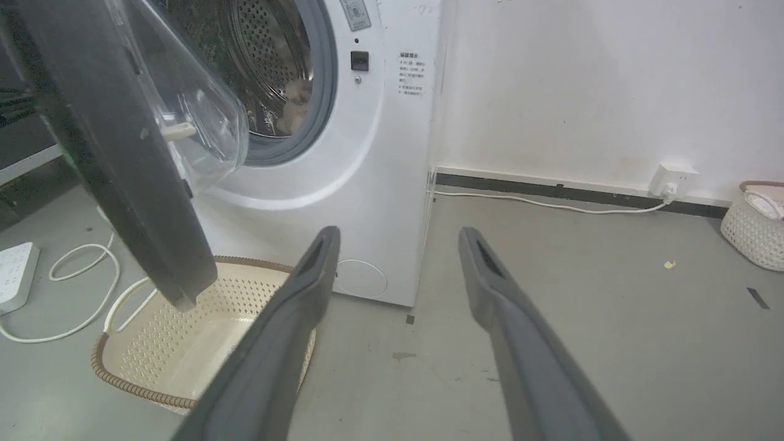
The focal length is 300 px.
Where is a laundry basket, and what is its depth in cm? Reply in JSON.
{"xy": [159, 356], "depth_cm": 51.5}
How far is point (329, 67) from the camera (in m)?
0.381
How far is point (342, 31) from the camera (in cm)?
35.4
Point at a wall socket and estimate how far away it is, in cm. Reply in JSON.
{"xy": [674, 173], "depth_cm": 83.0}
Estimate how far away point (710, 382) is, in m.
0.514
